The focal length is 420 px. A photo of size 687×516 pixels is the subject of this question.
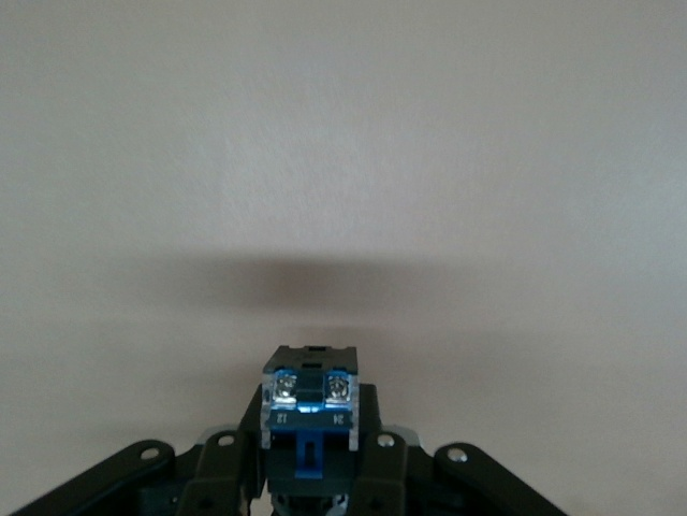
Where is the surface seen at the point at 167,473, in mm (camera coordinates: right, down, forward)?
(-47, 56, 109)

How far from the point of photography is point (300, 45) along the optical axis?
224 mm

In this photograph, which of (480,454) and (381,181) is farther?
(381,181)

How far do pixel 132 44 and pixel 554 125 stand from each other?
0.237m

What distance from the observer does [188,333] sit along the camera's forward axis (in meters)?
0.234

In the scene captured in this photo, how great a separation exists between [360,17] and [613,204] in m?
0.183

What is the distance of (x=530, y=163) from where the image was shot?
0.240m

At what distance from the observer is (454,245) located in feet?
0.791

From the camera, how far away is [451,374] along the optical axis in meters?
0.248

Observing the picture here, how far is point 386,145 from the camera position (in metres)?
0.233

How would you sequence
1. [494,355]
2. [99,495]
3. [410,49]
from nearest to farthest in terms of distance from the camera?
[99,495] < [410,49] < [494,355]

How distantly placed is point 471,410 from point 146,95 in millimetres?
258

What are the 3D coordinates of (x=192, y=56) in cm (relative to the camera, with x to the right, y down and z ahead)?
(-8.2, -10.8, 22.0)

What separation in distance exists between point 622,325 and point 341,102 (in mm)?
216

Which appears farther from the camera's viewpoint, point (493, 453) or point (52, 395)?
point (493, 453)

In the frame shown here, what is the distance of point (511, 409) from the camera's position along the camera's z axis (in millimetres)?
254

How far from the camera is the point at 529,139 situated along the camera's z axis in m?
0.239

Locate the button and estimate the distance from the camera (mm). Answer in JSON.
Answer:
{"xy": [309, 415], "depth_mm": 124}
